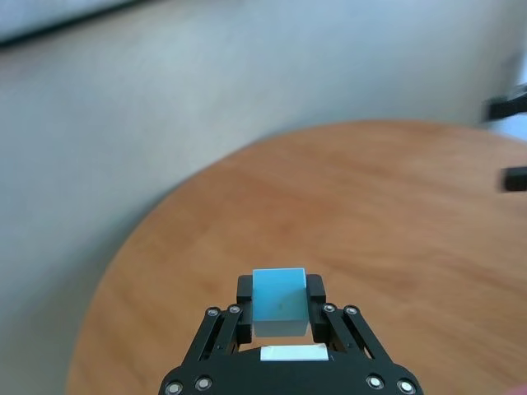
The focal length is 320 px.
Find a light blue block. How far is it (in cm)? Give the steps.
Location: (281, 314)
Opposite edges: (280, 268), (280, 336)
Span in pixels = 336 - 268 = 68 px
Physical span ~ 3.6 cm
Distance = focal length * physical span / span in pixels = 320 * 3.6 / 68 = 16.9 cm
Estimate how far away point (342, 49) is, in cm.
57.1
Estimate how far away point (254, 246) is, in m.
0.377
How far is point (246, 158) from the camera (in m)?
0.520
